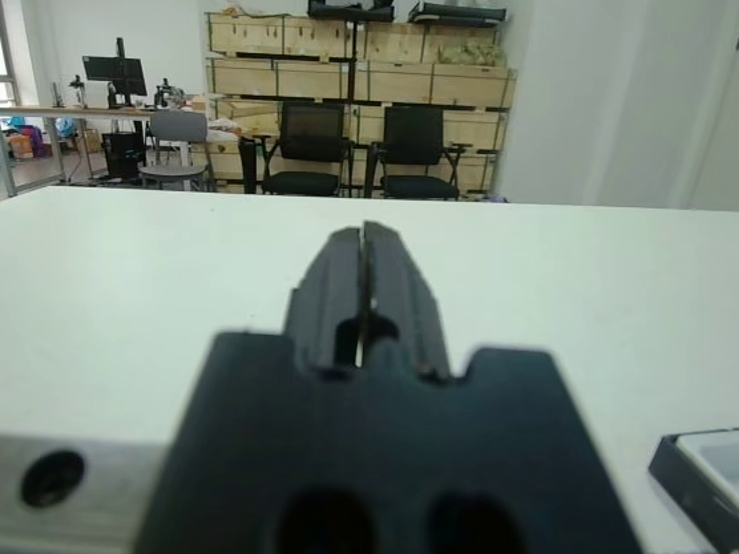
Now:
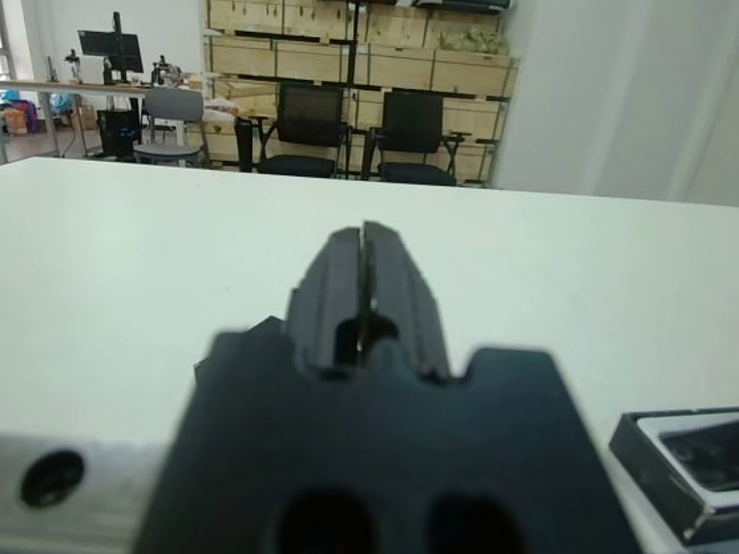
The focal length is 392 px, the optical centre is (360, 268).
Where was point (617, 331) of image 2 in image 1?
[642, 344]
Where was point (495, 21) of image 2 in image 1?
[491, 34]
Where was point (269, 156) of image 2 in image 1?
[272, 173]
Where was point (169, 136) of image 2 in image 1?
[173, 156]
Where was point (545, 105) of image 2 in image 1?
[545, 114]
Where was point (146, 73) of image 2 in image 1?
[150, 96]
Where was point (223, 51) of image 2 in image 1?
[225, 72]
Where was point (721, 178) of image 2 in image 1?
[724, 181]
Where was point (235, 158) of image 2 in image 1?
[240, 177]
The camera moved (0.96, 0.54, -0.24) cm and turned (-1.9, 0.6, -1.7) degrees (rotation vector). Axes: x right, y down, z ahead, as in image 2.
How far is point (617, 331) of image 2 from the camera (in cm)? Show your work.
Match in image 1: (642, 344)
Lens distortion: small
Corrected for the turn = (642, 344) rotated by (1.9, -0.6, 1.7) degrees = (632, 338)
Shift in x = 632 − 617 = 15 px
Pixels from centre = 632 − 360 = 272 px
Depth = (focal length × move right − pixels from centre × move ahead) / shift = (392 × 0.96 − 272 × (-0.24)) / 15 = (376.32 − (-65.28)) / 15 = 441.6 / 15 = 29.4 cm
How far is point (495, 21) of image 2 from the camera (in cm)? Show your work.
Match in image 1: (491, 34)
Lens distortion: small
Corrected for the turn = (491, 34) rotated by (1.9, -0.6, 1.7) degrees = (496, 21)
Shift in x = 496 − 495 = 1 px, too small to triangulate
Depth ≈ 293.6 cm
